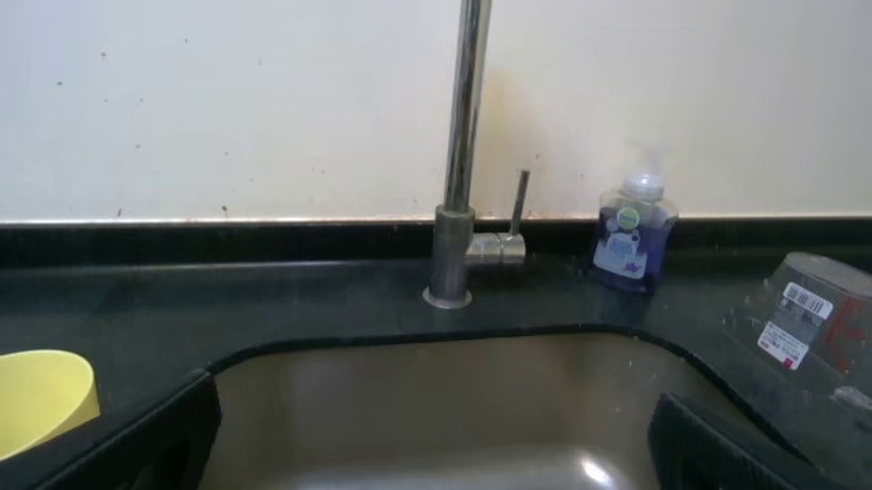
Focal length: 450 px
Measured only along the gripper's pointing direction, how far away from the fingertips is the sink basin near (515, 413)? 230 mm
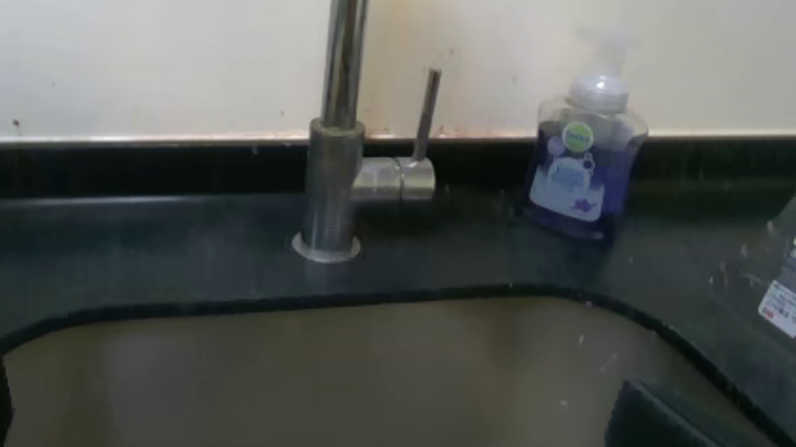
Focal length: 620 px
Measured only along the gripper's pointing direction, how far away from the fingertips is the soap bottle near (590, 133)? 363 mm
